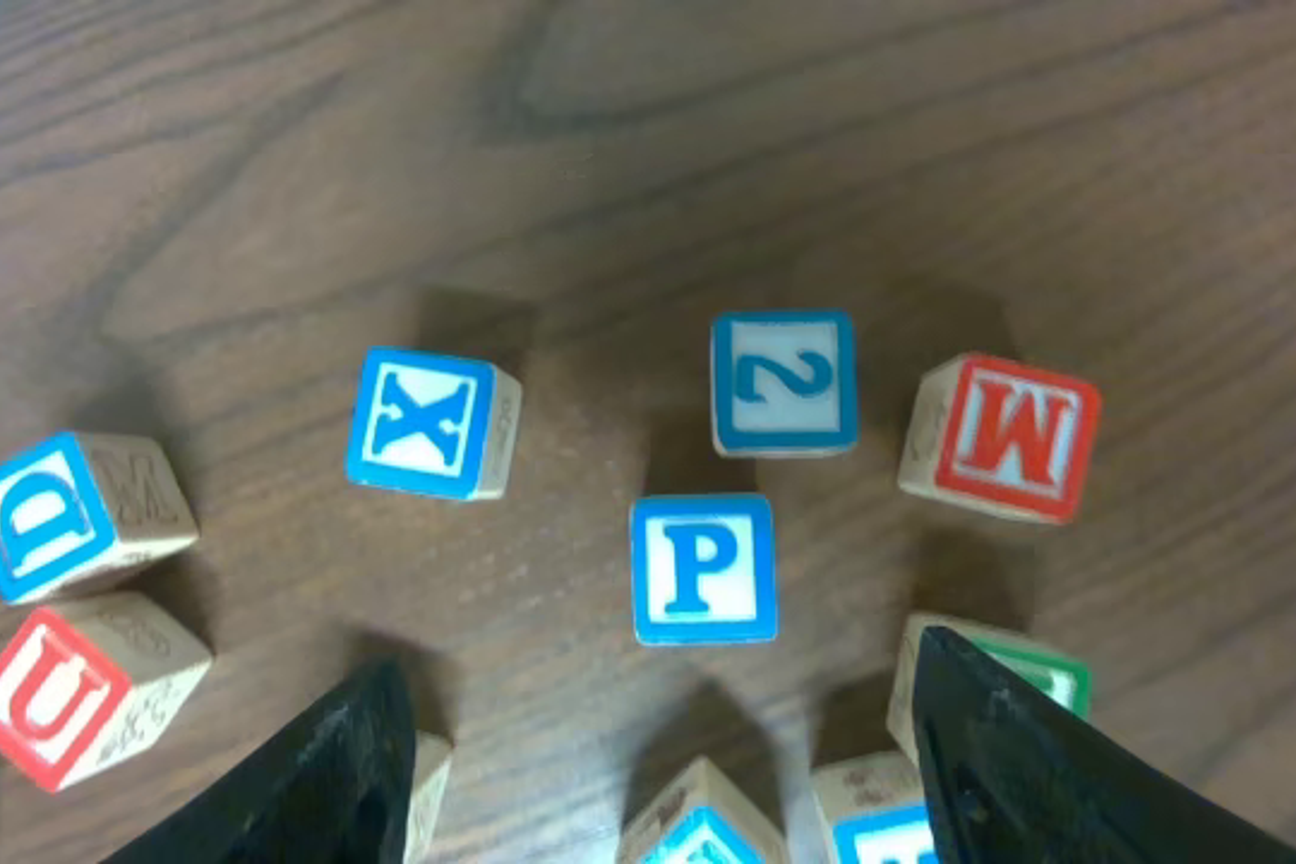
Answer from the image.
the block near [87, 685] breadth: 4.1 cm
